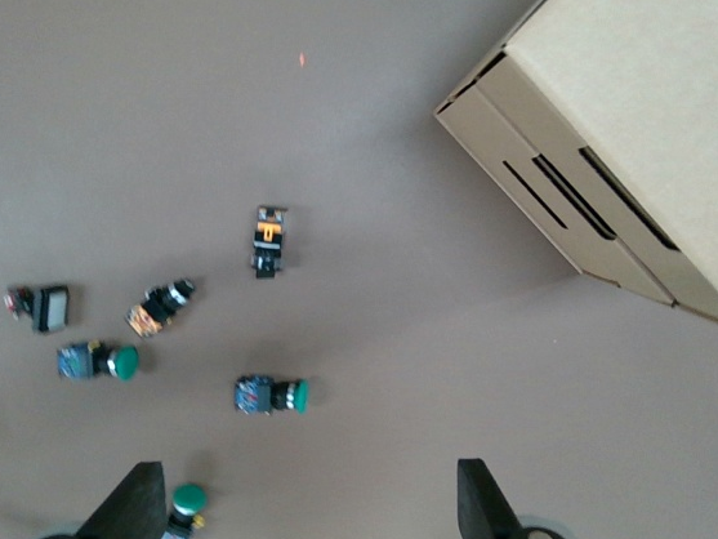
Question: Find out if point (317, 426) is farther than 26 centimetres from the camera
Write 1 for yes and 0 for no.
Answer: 1

Question: how far past point (714, 302) is point (108, 234), depth-wise
Answer: 21.6 centimetres.

Question: how far away is the green push-buttons near (271, 395) from point (224, 56)
Answer: 36.4 centimetres.

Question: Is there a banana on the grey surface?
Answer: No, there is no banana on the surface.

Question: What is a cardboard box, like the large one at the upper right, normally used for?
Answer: Storing or carrying things

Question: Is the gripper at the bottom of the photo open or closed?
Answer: The gripper is open.

Question: Distance of point (224, 56) from the lens?
Answer: 51.4 centimetres.

